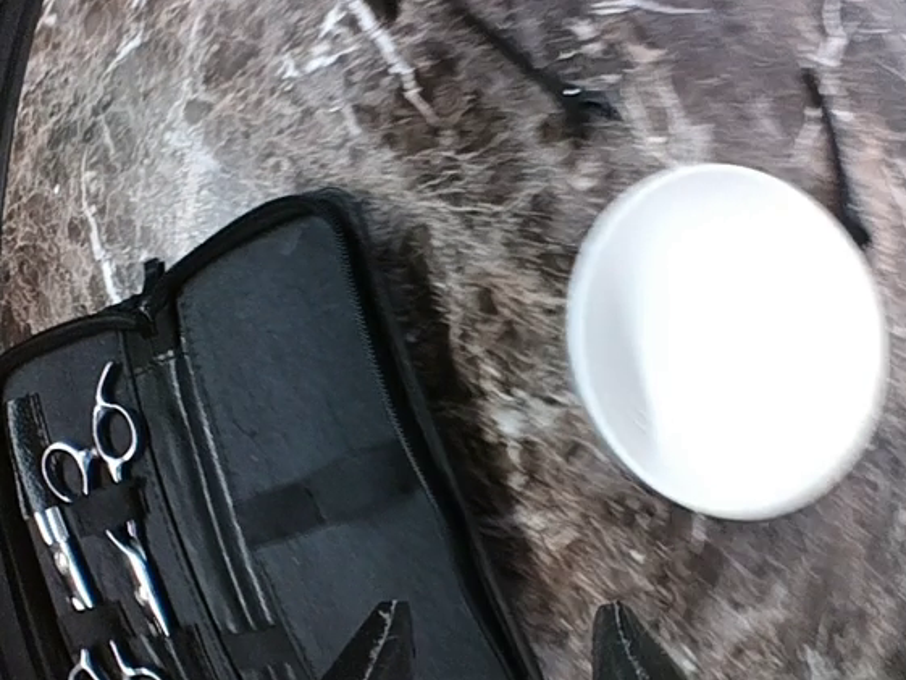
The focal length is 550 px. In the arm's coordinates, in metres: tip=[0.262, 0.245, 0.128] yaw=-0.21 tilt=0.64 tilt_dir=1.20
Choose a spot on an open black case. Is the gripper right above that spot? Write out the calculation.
Open black case: pixel (291, 491)
Going straight down, the gripper lands at: (476, 548)
Error right in the image ≈ -0.066 m
Error up in the image ≈ 0.017 m
Image right, in the arm's axes = (cos(yaw), sin(yaw)) = (cos(-0.21), sin(-0.21)) = (0.978, -0.208)
Image up, in the arm's axes = (-sin(yaw), cos(yaw)) = (0.208, 0.978)
Move = error right · image right + error up · image up = -0.066 · (0.978, -0.208) + 0.017 · (0.208, 0.978) = (-0.061, 0.030) m
Target = tip + move = (0.262, 0.245) + (-0.061, 0.030) = (0.201, 0.275) m
Distance to move = √((-0.061)² + 0.030²) = 0.068 m
Lined up (within 0.02 m)? 0.068 ≥ 0.02, so no
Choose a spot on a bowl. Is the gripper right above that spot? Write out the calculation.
Bowl: pixel (727, 338)
Going straight down, the gripper lands at: (476, 548)
Error right in the image ≈ 0.077 m
Error up in the image ≈ 0.065 m
Image right, in the arm's axes = (cos(yaw), sin(yaw)) = (cos(-0.21), sin(-0.21)) = (0.978, -0.208)
Image up, in the arm's axes = (-sin(yaw), cos(yaw)) = (0.208, 0.978)
Move = error right · image right + error up · image up = 0.077 · (0.978, -0.208) + 0.065 · (0.208, 0.978) = (0.089, 0.048) m
Target = tip + move = (0.262, 0.245) + (0.089, 0.048) = (0.351, 0.293) m
Distance to move = √(0.089² + 0.048²) = 0.101 m
Lined up (within 0.02 m)? 0.101 ≥ 0.02, so no
